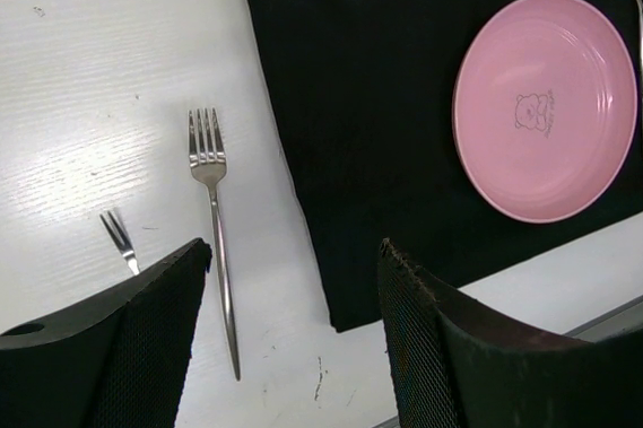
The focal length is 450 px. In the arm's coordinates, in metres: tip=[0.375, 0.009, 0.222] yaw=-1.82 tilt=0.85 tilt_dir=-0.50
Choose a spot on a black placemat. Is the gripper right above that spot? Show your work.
Black placemat: pixel (368, 11)
Spot straight below the gripper: (229, 199)
Gap right in the picture ≈ 0.110 m
Gap up in the picture ≈ 0.152 m
Picture right, in the arm's axes = (cos(yaw), sin(yaw)) = (cos(-1.82), sin(-1.82)) = (-0.247, -0.969)
Picture up, in the arm's axes = (-sin(yaw), cos(yaw)) = (0.969, -0.247)
Move = gap right * picture right + gap up * picture up = 0.110 * (-0.247, -0.969) + 0.152 * (0.969, -0.247) = (0.120, -0.144) m
Goal = tip + move = (0.375, 0.009) + (0.120, -0.144) = (0.495, -0.135) m
Length of the move = sqrt(0.120^2 + (-0.144)^2) = 0.187 m
Lined up (within 0.02 m)? 0.187 >= 0.02, so no
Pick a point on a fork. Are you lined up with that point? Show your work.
Fork: pixel (208, 159)
Spot straight below the gripper: (229, 199)
Gap right in the picture ≈ -0.016 m
Gap up in the picture ≈ 0.031 m
Picture right, in the arm's axes = (cos(yaw), sin(yaw)) = (cos(-1.82), sin(-1.82)) = (-0.247, -0.969)
Picture up, in the arm's axes = (-sin(yaw), cos(yaw)) = (0.969, -0.247)
Move = gap right * picture right + gap up * picture up = -0.016 * (-0.247, -0.969) + 0.031 * (0.969, -0.247) = (0.034, 0.008) m
Goal = tip + move = (0.375, 0.009) + (0.034, 0.008) = (0.409, 0.017) m
Length of the move = sqrt(0.034^2 + 0.008^2) = 0.035 m
Lined up (within 0.02 m)? 0.035 >= 0.02, so no
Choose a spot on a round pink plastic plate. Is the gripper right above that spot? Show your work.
Round pink plastic plate: pixel (545, 103)
Spot straight below the gripper: (229, 199)
Gap right in the picture ≈ 0.292 m
Gap up in the picture ≈ 0.088 m
Picture right, in the arm's axes = (cos(yaw), sin(yaw)) = (cos(-1.82), sin(-1.82)) = (-0.247, -0.969)
Picture up, in the arm's axes = (-sin(yaw), cos(yaw)) = (0.969, -0.247)
Move = gap right * picture right + gap up * picture up = 0.292 * (-0.247, -0.969) + 0.088 * (0.969, -0.247) = (0.013, -0.305) m
Goal = tip + move = (0.375, 0.009) + (0.013, -0.305) = (0.388, -0.296) m
Length of the move = sqrt(0.013^2 + (-0.305)^2) = 0.305 m
Lined up (within 0.02 m)? 0.305 >= 0.02, so no
